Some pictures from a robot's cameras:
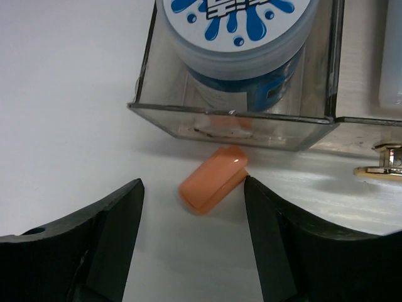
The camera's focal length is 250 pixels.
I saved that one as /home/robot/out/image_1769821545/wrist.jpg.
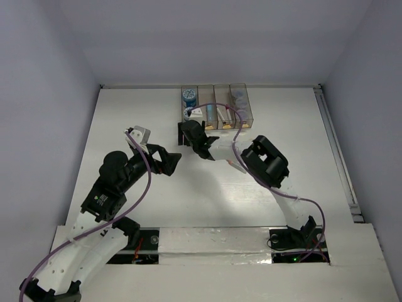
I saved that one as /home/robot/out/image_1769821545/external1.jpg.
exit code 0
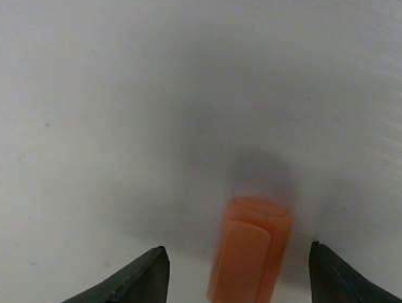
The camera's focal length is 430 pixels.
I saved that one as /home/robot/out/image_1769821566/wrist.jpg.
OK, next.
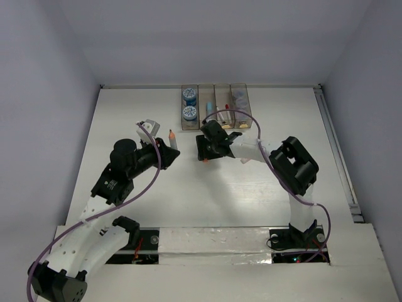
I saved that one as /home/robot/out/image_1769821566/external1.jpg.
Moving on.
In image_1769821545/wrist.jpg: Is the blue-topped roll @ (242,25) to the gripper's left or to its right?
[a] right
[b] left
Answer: a
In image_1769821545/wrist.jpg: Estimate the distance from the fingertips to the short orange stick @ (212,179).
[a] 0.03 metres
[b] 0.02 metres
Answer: b
